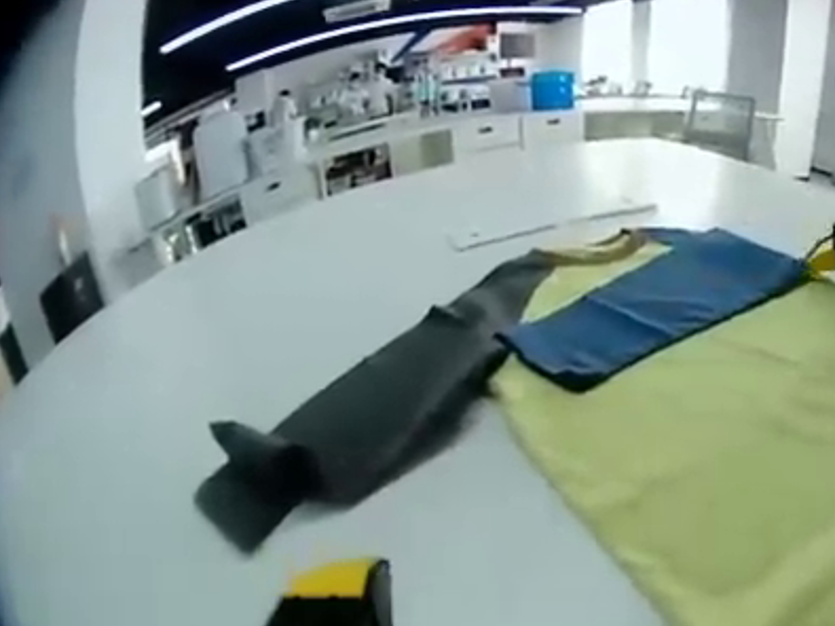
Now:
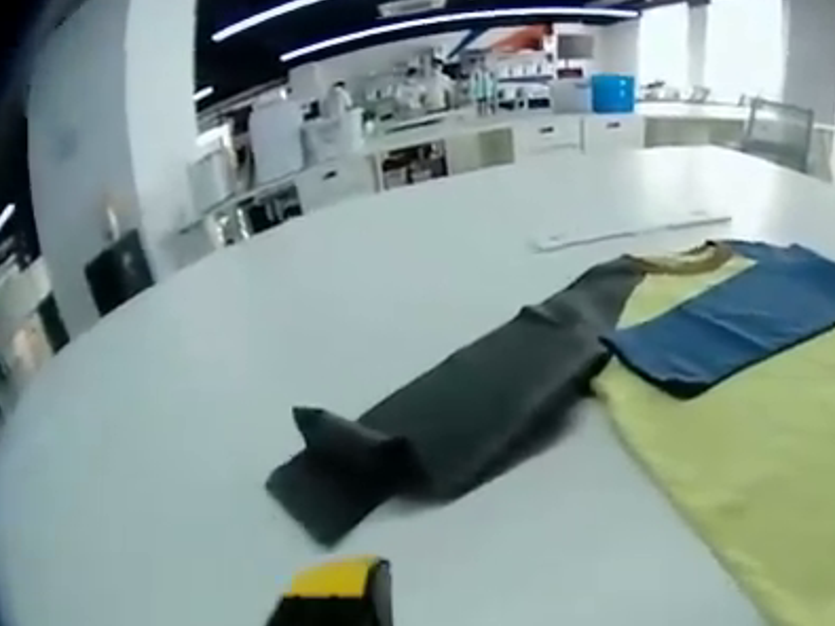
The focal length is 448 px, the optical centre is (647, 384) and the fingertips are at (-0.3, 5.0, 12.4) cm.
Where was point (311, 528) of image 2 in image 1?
[235, 538]
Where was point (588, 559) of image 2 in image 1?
[479, 561]
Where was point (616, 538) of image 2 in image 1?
[506, 539]
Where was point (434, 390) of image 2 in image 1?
[340, 396]
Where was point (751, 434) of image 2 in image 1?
[653, 424]
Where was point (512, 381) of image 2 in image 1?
[413, 383]
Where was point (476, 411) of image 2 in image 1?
[377, 415]
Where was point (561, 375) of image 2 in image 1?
[456, 375]
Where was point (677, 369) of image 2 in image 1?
[573, 361]
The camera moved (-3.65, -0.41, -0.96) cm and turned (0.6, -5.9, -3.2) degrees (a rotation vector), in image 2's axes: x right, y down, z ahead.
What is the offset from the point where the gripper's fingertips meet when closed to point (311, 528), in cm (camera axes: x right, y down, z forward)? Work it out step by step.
In image 1: (235, 538)
Lens distortion: too large to triangulate
Depth: about 20.3 cm
Right of the camera: about -20.3 cm
Down from the camera: about 8.7 cm
Offset = (right, down, depth) - fingertips = (-20.3, 8.7, 20.3) - (-0.3, 5.0, 12.4) = (-20.0, 3.7, 7.9) cm
Between the fingers? no
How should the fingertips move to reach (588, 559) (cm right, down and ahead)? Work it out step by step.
In image 1: (479, 561)
Lens distortion: too large to triangulate
Depth: about 20.9 cm
Right of the camera: about -2.9 cm
Down from the camera: about 8.7 cm
Offset = (right, down, depth) - fingertips = (-2.9, 8.7, 20.9) - (-0.3, 5.0, 12.4) = (-2.6, 3.7, 8.5) cm
Between the fingers? no
